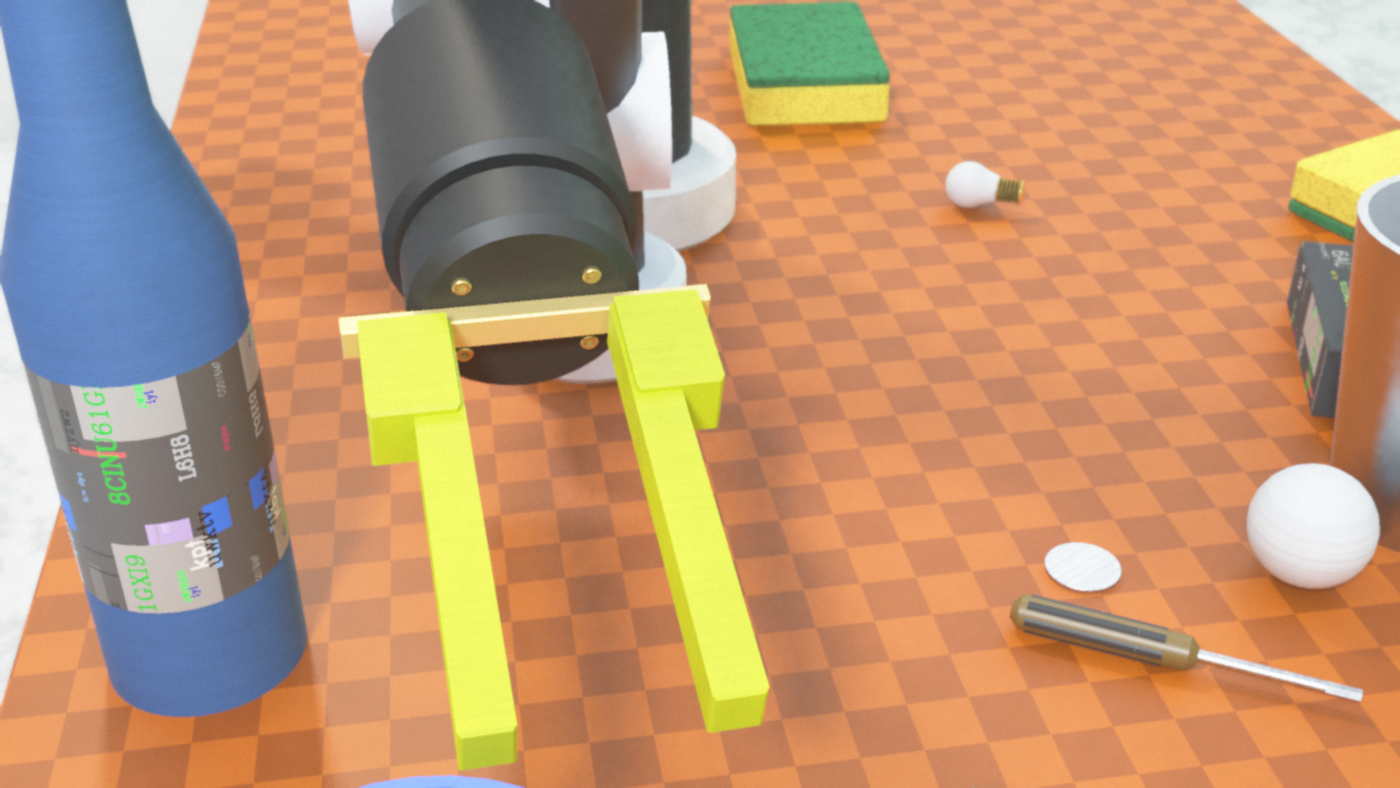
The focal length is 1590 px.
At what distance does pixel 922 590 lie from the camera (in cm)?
51.5

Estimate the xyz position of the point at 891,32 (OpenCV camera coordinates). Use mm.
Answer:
(115, -216, 950)

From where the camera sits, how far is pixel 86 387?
0.405m

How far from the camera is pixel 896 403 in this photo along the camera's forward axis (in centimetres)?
60.8

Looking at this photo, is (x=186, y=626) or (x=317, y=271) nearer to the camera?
(x=186, y=626)

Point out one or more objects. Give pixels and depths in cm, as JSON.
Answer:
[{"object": "bulb", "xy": [981, 186], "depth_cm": 73.7}, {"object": "coin", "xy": [1082, 568], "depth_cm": 52.1}]

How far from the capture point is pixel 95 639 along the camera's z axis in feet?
1.629

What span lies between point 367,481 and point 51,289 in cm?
18.8

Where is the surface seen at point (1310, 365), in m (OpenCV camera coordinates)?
(0.234, -0.011, 0.609)

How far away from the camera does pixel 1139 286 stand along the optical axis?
2.248 feet

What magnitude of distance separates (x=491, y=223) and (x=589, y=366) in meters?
0.215

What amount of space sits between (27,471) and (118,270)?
1.922 m

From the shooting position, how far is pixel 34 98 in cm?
38.0

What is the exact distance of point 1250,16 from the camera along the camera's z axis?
971 mm

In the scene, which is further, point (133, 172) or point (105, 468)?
point (105, 468)

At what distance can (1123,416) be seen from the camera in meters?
0.600

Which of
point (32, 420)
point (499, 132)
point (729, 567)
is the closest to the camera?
point (729, 567)

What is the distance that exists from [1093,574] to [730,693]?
8.61 inches
